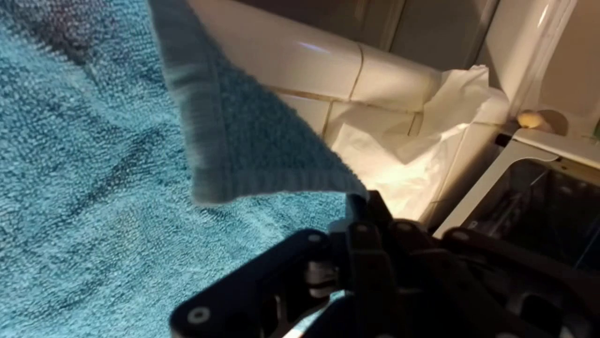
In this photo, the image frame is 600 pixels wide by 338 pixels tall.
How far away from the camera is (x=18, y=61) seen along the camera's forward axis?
0.134 metres

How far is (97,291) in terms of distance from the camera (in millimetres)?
189

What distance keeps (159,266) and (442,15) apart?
1.637 ft

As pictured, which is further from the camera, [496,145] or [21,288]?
[496,145]

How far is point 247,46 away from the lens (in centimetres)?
19.2

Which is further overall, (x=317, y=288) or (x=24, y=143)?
(x=24, y=143)

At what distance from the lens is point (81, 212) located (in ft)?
0.552

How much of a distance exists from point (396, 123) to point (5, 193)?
26.9cm

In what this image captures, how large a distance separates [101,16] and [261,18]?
8.1 cm

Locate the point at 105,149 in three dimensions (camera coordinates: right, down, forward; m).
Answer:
(-0.094, -0.011, 0.165)

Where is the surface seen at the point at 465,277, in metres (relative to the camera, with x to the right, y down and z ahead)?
(0.044, 0.028, 0.092)

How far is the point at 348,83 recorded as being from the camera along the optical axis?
0.251 m

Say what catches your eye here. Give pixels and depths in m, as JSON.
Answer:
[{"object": "towel", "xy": [93, 197], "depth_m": 0.169}]

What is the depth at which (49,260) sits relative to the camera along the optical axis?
16.8cm

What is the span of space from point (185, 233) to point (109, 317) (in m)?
0.063

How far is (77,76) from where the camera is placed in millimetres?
147

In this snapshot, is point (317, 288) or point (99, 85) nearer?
point (317, 288)

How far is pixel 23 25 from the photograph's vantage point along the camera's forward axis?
0.131 meters
